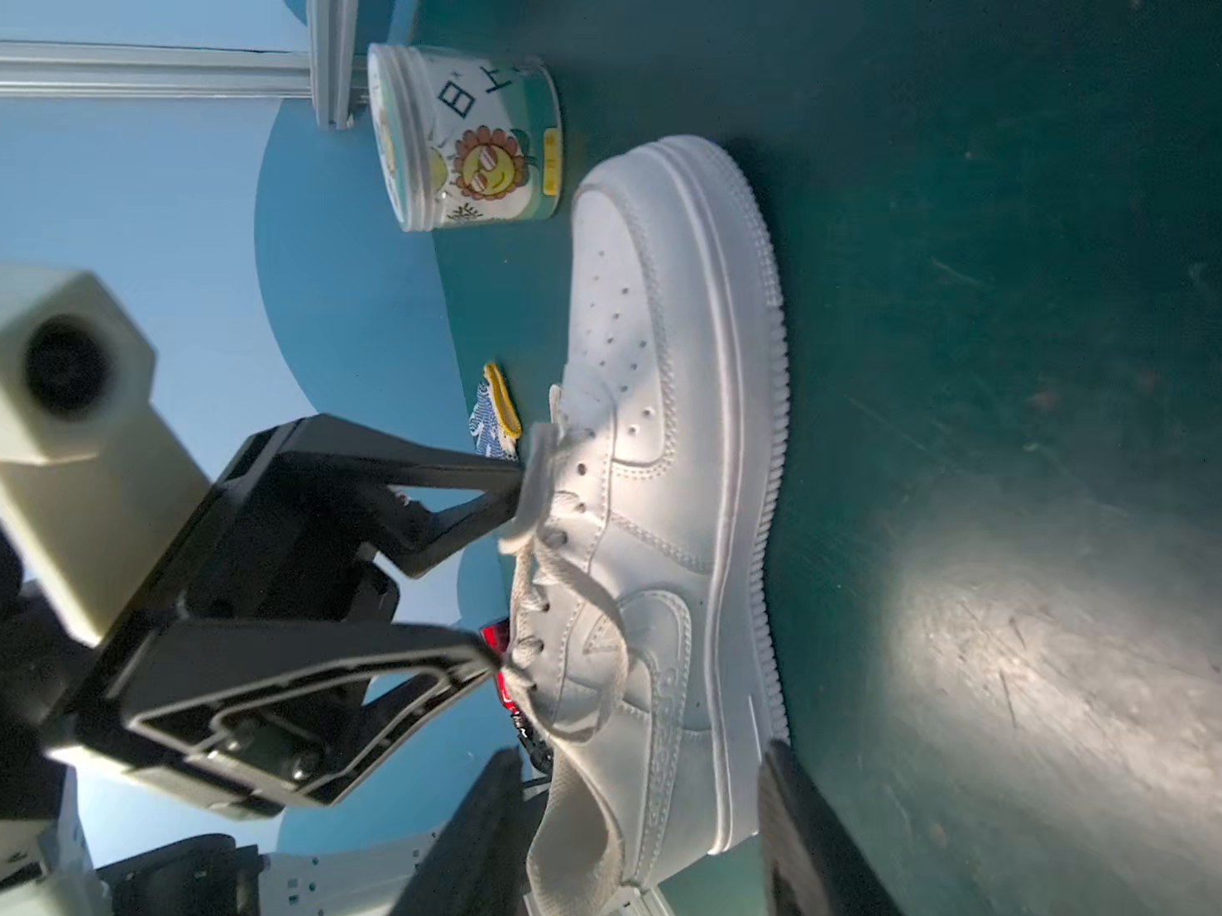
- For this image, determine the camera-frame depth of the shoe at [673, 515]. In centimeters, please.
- The shoe at [673, 515] sits about 18.5 centimeters away.
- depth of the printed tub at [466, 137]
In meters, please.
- Approximately 0.277 meters.
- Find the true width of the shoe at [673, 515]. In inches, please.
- Somewhere near 3.6 inches.
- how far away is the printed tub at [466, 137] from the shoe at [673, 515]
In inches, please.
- Around 8.4 inches, point to point.
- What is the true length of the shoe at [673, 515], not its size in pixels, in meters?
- Looks like 0.255 meters.
